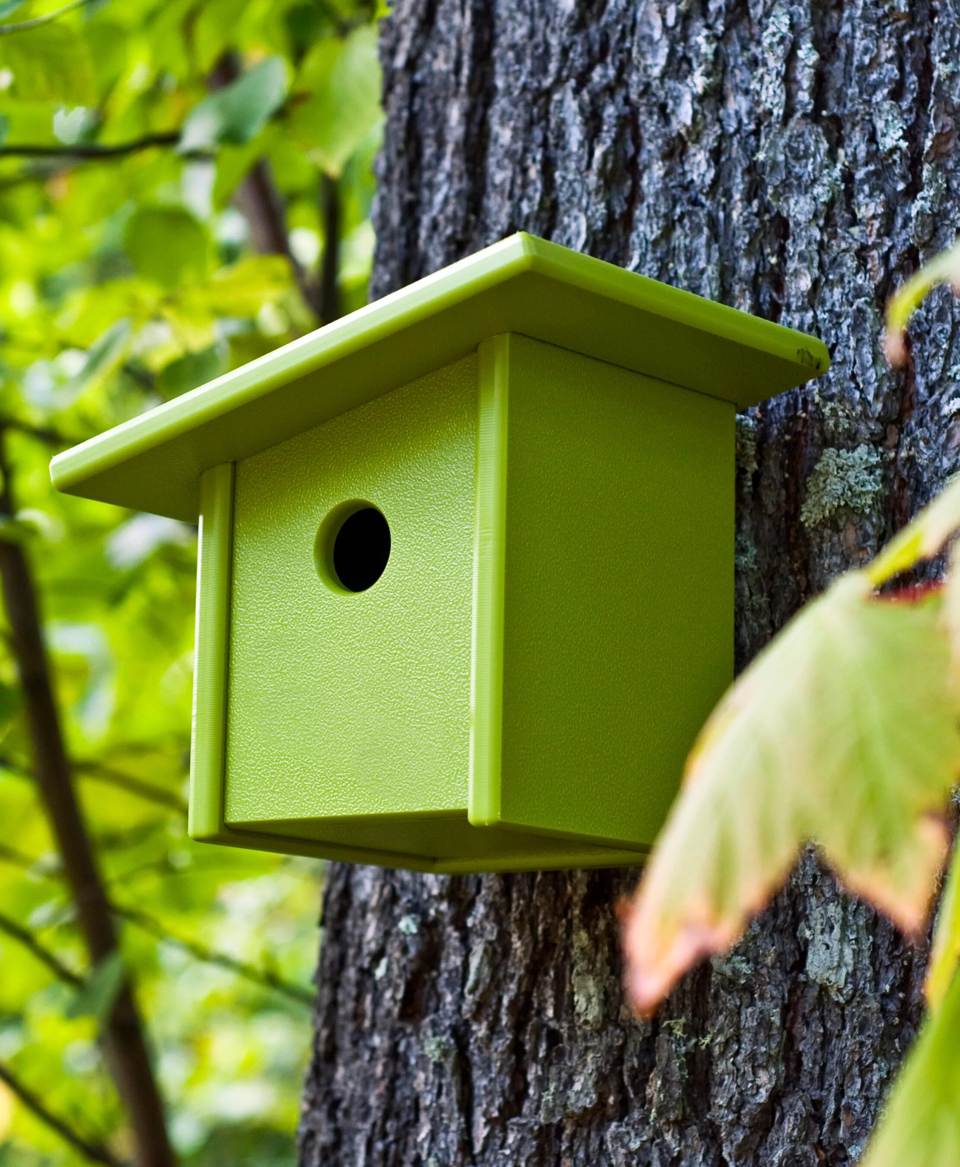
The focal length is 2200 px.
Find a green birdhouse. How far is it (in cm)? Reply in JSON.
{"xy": [460, 562], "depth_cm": 86.8}
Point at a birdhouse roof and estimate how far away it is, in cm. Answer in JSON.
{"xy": [430, 344], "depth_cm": 87.7}
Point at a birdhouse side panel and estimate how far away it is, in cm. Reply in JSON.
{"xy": [608, 591], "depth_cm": 87.9}
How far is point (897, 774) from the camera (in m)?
0.574
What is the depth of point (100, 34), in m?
1.288
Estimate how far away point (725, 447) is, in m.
0.937
